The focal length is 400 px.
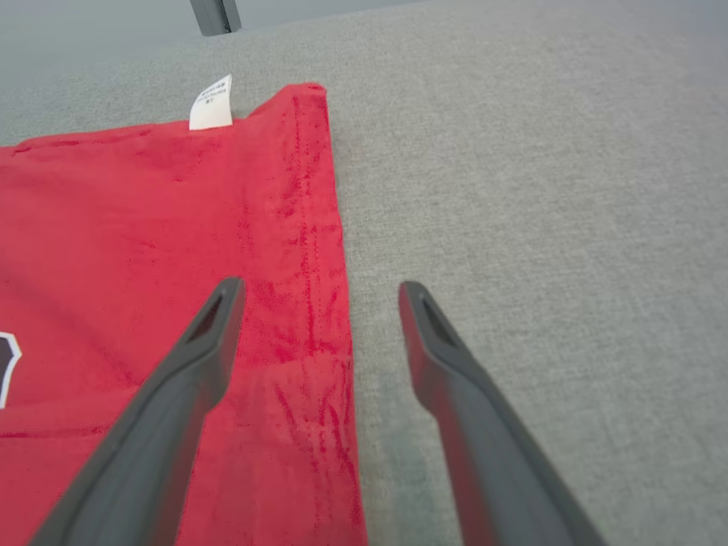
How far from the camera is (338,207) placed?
0.593ft

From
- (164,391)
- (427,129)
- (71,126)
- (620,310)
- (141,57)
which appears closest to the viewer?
(164,391)

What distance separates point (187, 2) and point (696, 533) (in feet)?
2.364

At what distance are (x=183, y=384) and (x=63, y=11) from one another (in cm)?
71.8

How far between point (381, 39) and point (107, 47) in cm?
51.9

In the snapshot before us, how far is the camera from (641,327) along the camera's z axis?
6.10 inches

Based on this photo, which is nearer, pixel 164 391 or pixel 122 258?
pixel 164 391

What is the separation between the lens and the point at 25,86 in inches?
11.72

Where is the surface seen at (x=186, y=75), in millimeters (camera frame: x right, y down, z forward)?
(-130, -146, 275)

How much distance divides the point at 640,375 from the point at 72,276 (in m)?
0.235

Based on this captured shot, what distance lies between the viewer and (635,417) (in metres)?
0.139

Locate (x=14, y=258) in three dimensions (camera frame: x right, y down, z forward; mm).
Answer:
(-170, -7, 174)

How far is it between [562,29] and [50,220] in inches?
13.69

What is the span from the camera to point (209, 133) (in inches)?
8.20

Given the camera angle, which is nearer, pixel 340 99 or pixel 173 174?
pixel 173 174

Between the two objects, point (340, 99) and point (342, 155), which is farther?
point (340, 99)

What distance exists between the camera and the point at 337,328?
0.153 metres

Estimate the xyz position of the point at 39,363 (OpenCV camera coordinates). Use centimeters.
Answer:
(-13.3, 3.7, 14.8)

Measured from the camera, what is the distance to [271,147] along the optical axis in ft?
0.642

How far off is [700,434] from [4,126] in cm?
42.2

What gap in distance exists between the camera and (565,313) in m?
0.159

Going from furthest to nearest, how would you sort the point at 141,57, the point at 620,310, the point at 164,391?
the point at 141,57, the point at 620,310, the point at 164,391

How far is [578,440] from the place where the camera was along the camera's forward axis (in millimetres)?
136
